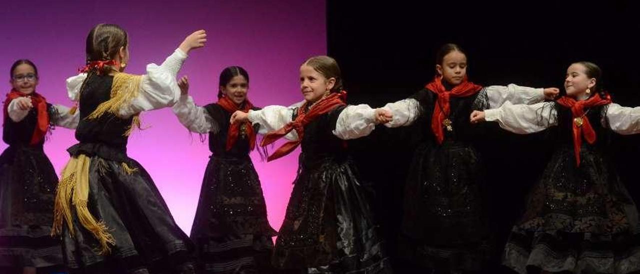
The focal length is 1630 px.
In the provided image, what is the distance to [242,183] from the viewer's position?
9.20 meters

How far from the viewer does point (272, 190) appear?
11227 mm

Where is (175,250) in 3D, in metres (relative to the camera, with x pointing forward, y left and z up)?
(7.03, 0.63, -0.49)

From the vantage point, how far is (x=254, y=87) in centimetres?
1110

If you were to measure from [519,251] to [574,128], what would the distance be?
737 millimetres

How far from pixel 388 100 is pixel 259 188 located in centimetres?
137

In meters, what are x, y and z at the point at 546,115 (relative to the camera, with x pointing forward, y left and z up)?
(8.30, -1.15, 0.11)

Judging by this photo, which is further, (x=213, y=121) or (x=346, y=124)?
(x=213, y=121)

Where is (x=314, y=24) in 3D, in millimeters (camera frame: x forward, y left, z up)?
(11156, 36, 770)

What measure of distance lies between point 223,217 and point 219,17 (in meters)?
2.31

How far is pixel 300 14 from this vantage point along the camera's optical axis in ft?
36.5

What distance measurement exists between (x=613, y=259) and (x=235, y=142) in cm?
234

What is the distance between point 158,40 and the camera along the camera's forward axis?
35.8ft

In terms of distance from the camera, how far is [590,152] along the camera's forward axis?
322 inches

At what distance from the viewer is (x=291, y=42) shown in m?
11.1

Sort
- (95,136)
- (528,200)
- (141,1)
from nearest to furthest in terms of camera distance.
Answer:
(95,136)
(528,200)
(141,1)

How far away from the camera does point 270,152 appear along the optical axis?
10.8 metres

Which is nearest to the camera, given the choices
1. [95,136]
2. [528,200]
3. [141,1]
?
[95,136]

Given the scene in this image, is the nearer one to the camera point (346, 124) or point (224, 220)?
point (346, 124)

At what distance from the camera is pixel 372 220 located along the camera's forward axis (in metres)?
7.55

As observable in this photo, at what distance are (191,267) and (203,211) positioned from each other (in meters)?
2.06

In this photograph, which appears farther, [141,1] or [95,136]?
[141,1]

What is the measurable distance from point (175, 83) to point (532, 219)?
6.83 ft
